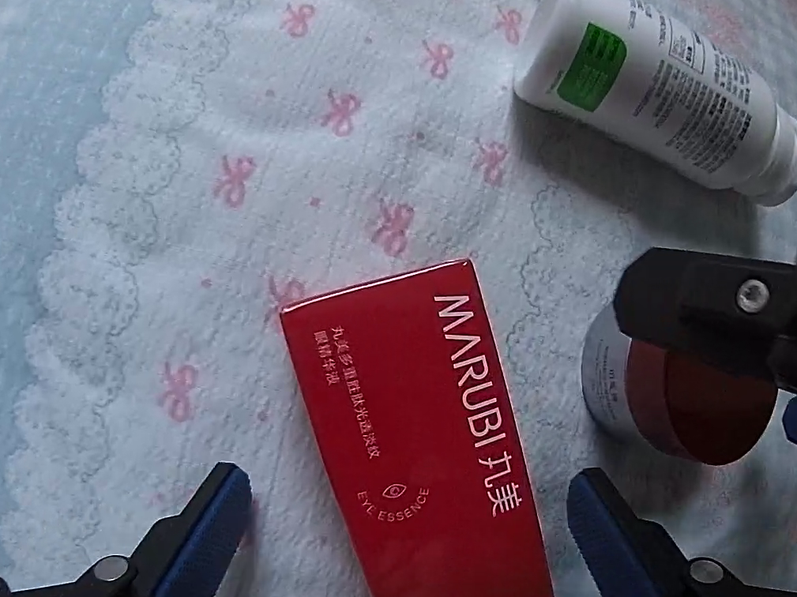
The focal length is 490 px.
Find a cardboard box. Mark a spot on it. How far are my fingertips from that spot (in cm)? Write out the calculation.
Where the fingertips would meet: at (410, 471), depth: about 13.1 cm
Cardboard box: at (400, 376), depth: about 9.5 cm
Forward = object depth - fingertip depth = 9.5 - 13.1 = -3.6 cm
Right of the fingertips: about -0.2 cm
Down from the fingertips: about -2.9 cm
Straight-line distance = sqrt(forward^2 + right^2 + down^2) = sqrt((-3.6)^2 + (-0.2)^2 + (-2.9)^2) = 4.6 cm
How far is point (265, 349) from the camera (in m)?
0.126
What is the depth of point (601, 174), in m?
0.147
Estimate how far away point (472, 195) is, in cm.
13.9
